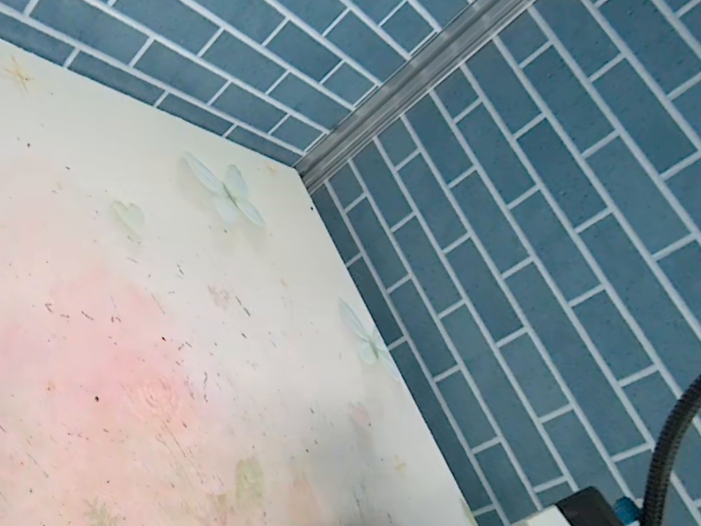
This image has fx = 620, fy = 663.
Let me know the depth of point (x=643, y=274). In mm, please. Approx. 783 mm.
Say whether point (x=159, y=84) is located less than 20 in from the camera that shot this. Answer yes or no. No.
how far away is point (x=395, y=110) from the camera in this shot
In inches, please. Approx. 36.0 in.
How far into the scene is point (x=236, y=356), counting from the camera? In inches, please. Approx. 20.1 in.
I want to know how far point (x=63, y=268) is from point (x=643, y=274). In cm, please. Approx. 61.8 cm.
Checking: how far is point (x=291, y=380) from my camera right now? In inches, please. Approx. 22.2 in.
